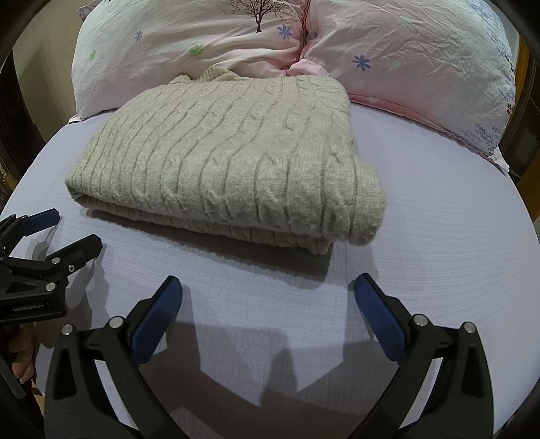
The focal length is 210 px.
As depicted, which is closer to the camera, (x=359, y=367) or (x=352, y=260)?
(x=359, y=367)

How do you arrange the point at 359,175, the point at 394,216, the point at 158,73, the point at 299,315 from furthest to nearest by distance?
the point at 158,73
the point at 394,216
the point at 299,315
the point at 359,175

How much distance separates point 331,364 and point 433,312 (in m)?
0.08

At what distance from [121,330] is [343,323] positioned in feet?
0.37

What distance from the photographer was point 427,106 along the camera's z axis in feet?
0.76

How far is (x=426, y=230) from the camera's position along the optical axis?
0.456 ft

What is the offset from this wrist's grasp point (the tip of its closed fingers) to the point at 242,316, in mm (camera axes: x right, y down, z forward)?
(-16, 13, -22)

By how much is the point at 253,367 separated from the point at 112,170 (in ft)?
0.49

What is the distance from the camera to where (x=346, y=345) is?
98 millimetres

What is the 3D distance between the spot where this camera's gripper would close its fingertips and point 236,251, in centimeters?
3.1

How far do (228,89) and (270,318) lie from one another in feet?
0.60

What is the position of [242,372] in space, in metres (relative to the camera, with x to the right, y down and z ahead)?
(-0.014, 0.076, 0.089)

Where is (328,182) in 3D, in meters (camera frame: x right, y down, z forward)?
(0.024, -0.018, 0.080)

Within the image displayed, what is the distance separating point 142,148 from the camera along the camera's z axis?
0.11 m

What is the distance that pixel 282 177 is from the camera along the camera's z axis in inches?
3.35

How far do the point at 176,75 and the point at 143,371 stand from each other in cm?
37.7

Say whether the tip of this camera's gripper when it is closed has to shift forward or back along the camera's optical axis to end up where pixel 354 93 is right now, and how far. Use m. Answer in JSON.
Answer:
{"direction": "forward", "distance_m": 0.126}

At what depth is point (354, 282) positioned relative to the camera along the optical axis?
0.392 ft

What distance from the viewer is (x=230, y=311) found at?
0.357 ft

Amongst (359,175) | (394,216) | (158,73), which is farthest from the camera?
(158,73)

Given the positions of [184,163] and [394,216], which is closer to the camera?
[184,163]

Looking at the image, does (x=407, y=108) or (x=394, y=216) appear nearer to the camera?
(x=394, y=216)

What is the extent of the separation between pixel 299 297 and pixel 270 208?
58mm

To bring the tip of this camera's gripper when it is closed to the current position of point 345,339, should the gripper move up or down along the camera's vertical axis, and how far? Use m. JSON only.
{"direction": "down", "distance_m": 0.027}

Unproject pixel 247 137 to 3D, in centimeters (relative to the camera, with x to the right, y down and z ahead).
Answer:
(-1.2, -4.9, 10.6)

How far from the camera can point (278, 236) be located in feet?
0.38

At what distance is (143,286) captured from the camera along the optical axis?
112 millimetres
